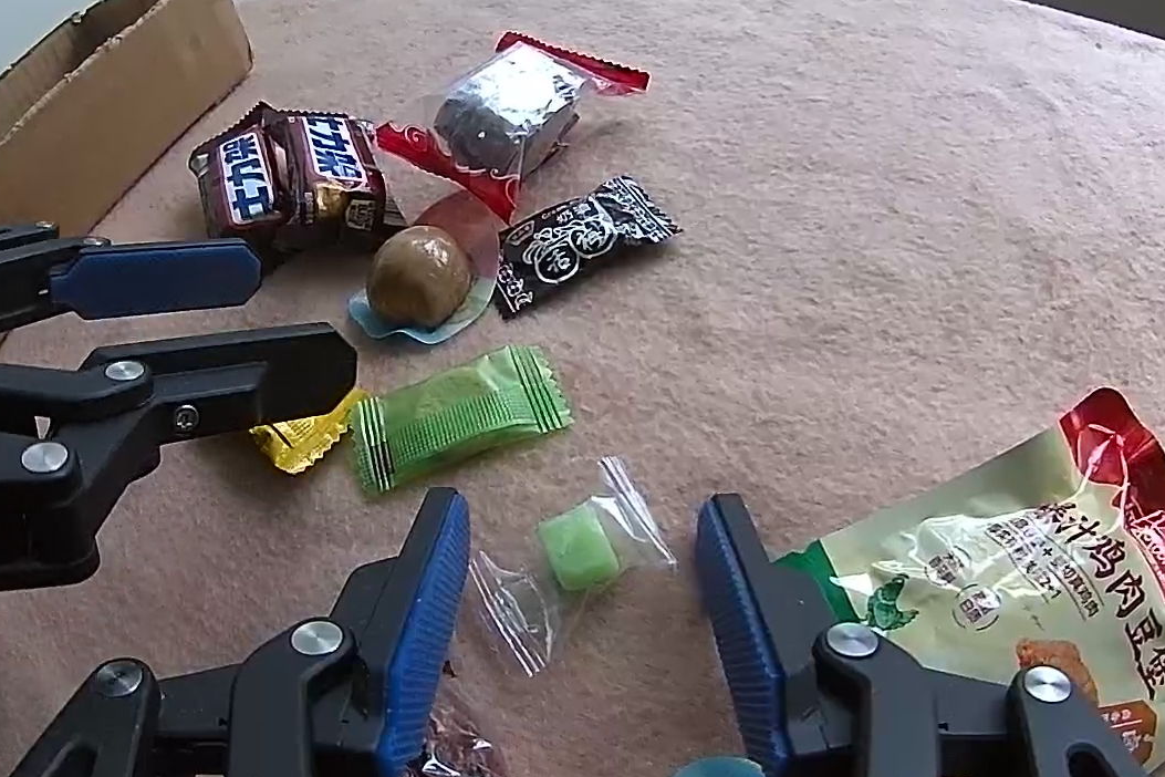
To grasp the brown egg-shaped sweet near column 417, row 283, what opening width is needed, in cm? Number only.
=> 2.6
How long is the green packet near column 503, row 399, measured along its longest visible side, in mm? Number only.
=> 48
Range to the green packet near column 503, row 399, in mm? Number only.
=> 146
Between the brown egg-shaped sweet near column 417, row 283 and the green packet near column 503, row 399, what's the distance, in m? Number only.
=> 0.039
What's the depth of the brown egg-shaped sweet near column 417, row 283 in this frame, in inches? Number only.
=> 6.4
